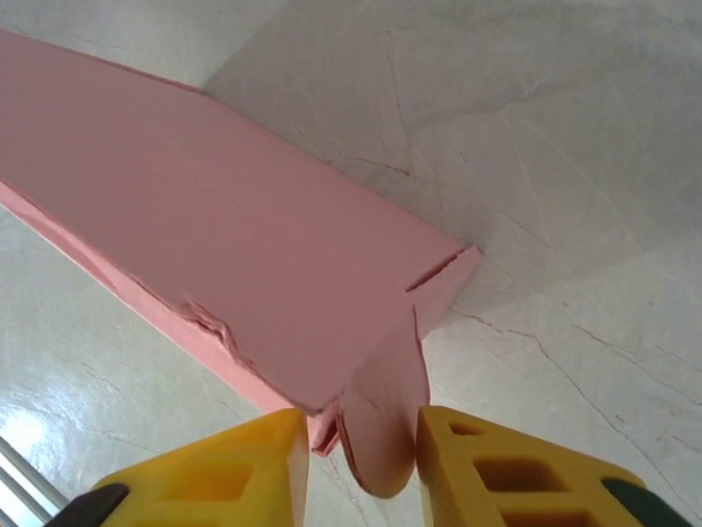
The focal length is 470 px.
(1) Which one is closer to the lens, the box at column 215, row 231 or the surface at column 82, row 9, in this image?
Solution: The box at column 215, row 231 is closer to the camera.
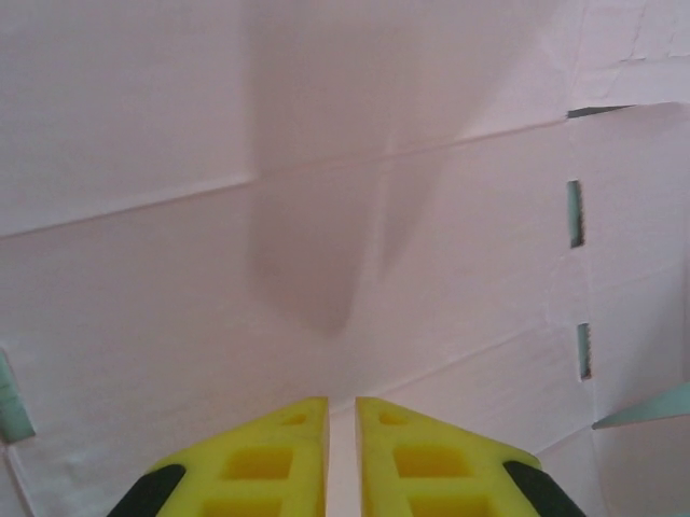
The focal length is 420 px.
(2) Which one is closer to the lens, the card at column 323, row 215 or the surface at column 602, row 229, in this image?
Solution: The card at column 323, row 215 is closer to the camera.
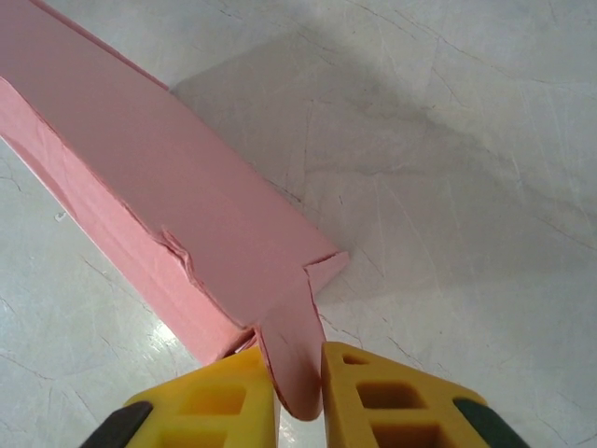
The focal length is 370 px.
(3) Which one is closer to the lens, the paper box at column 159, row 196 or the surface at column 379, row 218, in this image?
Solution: The paper box at column 159, row 196 is closer to the camera.
